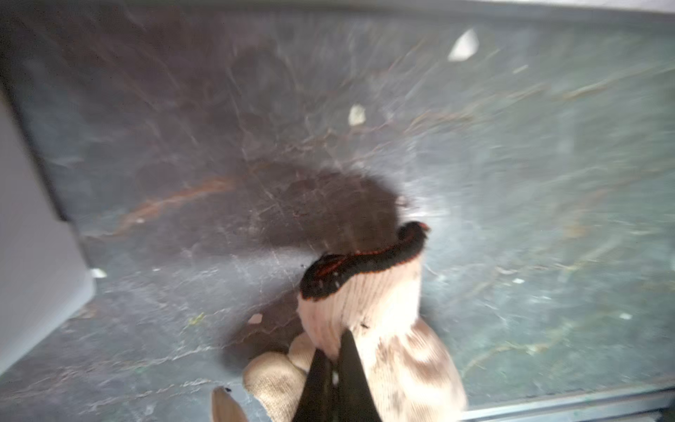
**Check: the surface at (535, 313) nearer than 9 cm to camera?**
No

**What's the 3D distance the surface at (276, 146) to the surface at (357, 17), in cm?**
Roughly 5.5 cm.

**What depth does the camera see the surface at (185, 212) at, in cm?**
The depth is 10.9 cm.

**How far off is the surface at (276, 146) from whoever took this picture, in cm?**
Somewhere near 10.2 cm.

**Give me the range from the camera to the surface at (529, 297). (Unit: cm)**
Looks like 15.1 cm.

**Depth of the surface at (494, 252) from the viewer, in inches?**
Estimated at 5.3 in.

